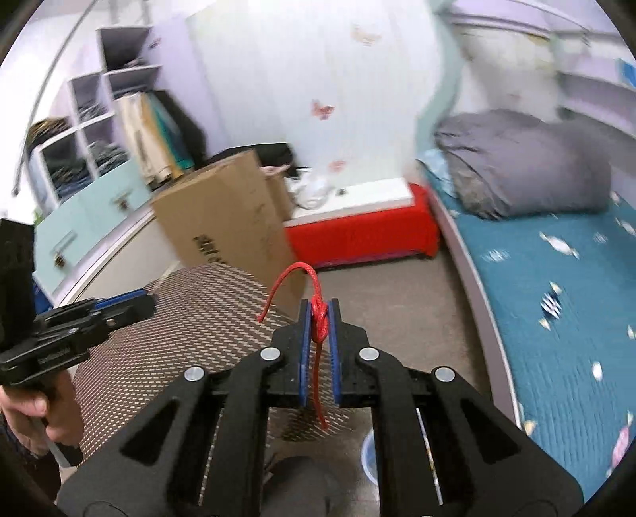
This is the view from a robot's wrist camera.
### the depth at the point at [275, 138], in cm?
138.2 cm.

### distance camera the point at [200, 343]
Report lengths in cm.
32.2 cm.

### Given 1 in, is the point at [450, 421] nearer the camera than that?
No.

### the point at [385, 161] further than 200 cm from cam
No.

